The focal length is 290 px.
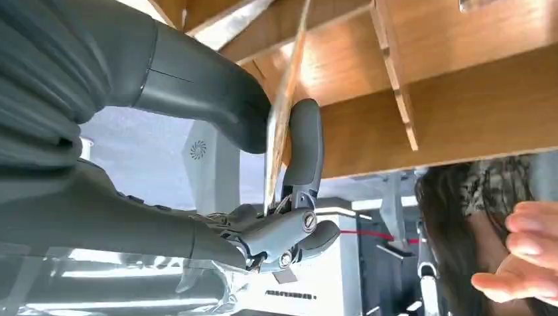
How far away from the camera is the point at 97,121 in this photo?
7.624 feet

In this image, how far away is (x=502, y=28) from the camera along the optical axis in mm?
169

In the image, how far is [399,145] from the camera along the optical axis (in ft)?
0.694

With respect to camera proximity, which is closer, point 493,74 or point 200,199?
point 493,74

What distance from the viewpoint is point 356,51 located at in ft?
0.652

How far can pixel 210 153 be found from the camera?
4.282 feet

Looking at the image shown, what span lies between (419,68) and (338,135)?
7.8 cm

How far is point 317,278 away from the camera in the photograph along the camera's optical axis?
4716mm

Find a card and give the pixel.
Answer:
(284, 104)

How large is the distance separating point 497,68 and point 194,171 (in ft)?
4.139

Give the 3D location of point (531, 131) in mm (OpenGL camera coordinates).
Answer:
(149, 16, -168)

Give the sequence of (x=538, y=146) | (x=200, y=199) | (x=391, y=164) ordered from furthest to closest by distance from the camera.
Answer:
(x=200, y=199) > (x=391, y=164) > (x=538, y=146)

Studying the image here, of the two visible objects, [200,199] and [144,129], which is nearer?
[200,199]

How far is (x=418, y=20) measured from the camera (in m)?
0.174

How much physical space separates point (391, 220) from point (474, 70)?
11.937 ft

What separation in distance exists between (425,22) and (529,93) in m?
0.077

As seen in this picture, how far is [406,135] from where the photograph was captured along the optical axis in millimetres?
210

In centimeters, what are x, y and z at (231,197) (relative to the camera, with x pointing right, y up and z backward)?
(-22.0, -18.5, -134.2)
